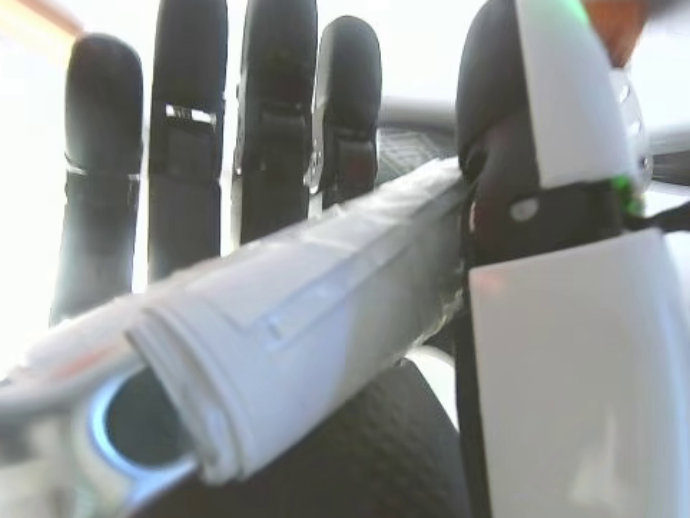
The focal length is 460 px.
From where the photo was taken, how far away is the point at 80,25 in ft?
0.908

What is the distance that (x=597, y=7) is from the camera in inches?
7.22

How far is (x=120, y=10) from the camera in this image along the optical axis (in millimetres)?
257

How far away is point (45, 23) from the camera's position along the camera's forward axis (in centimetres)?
26.1

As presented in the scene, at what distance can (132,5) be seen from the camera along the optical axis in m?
0.250

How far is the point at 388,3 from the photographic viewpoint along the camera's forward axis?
21.2cm
